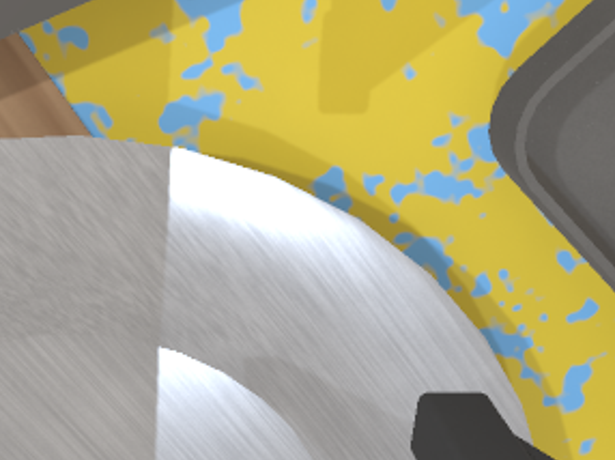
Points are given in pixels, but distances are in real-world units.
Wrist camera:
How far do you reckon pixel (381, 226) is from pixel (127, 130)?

7 cm

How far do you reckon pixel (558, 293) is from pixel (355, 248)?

6 cm

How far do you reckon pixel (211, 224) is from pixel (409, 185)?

5 cm

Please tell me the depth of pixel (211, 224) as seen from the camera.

19 cm

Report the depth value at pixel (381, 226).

22 cm

